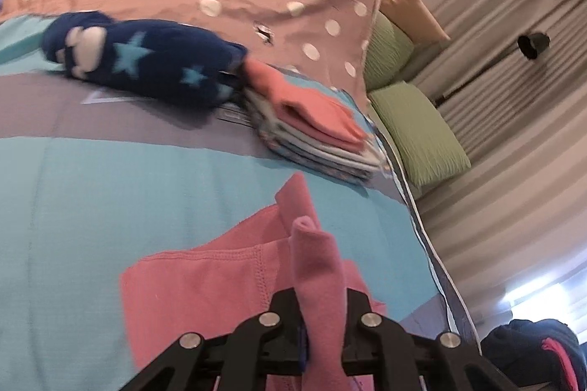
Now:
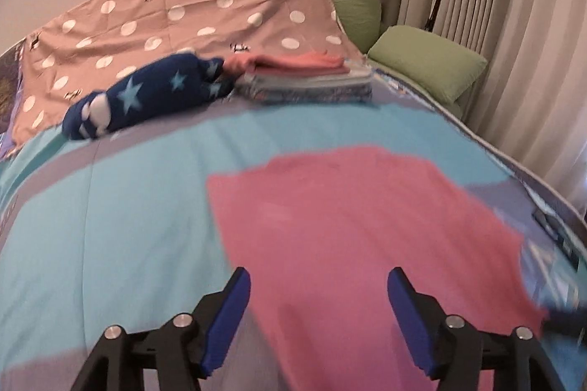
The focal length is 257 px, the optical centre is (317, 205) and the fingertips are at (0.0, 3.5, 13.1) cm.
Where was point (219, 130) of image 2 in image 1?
[215, 172]
